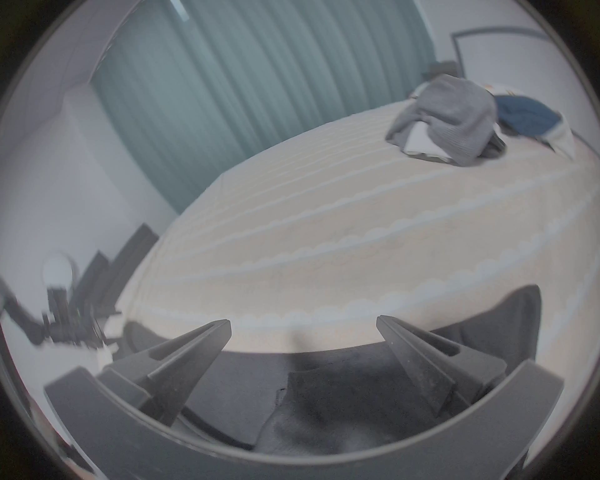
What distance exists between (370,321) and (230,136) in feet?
5.54

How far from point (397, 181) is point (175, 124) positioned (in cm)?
196.9

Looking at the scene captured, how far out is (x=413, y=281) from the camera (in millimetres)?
113

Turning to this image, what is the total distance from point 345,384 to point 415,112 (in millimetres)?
427

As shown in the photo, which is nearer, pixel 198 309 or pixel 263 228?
pixel 198 309

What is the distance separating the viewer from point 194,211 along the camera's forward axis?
696 millimetres

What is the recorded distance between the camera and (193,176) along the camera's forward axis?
157.3 centimetres

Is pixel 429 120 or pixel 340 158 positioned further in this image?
pixel 340 158

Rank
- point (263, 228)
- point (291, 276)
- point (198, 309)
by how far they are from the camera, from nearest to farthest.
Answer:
point (291, 276), point (198, 309), point (263, 228)

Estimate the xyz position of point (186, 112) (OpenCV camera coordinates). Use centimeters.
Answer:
(-106.3, -119.5, 106.5)

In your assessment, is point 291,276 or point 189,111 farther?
point 189,111

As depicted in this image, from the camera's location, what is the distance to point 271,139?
1274mm

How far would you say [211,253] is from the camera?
0.30 meters

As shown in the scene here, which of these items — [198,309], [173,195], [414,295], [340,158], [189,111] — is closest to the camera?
[414,295]

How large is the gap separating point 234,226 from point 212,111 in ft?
4.87

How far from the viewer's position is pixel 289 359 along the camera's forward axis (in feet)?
0.36

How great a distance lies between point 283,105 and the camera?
1.06 metres

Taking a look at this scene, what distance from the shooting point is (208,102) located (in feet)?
3.36

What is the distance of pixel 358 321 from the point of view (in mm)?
114

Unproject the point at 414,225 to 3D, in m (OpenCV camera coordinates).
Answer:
(0.119, -0.016, 0.147)

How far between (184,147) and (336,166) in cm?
182.2

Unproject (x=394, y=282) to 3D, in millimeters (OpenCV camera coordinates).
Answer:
(78, 35, 120)

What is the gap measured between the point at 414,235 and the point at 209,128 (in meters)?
1.76
